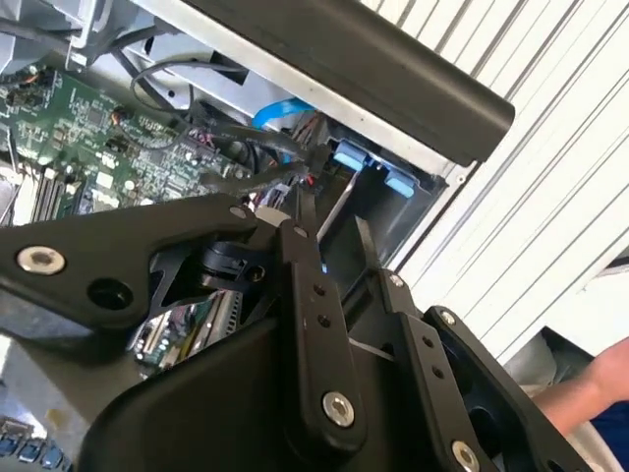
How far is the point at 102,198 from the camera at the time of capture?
1.217ft

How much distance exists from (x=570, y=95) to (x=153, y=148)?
1.220ft

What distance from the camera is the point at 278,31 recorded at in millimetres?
173

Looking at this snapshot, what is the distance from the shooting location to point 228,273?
0.357ft

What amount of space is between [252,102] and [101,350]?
0.22 metres

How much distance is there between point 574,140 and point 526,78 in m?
0.08

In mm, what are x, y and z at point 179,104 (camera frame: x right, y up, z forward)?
(-118, 114, 341)

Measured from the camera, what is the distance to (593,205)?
387 mm

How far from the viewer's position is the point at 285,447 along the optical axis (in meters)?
0.06

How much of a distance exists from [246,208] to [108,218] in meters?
0.04

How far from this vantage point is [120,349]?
0.221 feet

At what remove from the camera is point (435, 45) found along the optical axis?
12.65 inches

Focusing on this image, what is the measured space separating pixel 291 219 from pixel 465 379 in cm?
7.0

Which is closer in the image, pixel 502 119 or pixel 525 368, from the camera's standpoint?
pixel 502 119

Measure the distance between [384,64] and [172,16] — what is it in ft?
0.32

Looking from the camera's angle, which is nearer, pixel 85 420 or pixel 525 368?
pixel 85 420

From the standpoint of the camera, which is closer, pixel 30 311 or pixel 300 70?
pixel 30 311

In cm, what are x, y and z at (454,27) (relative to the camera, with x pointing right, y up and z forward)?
(11.5, 16.9, 31.5)

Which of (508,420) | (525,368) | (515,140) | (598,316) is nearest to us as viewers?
(508,420)

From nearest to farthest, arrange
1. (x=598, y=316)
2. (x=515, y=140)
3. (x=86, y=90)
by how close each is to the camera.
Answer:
1. (x=86, y=90)
2. (x=515, y=140)
3. (x=598, y=316)

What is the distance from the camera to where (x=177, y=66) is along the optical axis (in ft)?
0.80

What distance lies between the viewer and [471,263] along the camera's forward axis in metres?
0.42

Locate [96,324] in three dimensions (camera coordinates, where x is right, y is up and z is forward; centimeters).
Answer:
(-3.5, -1.4, 6.2)
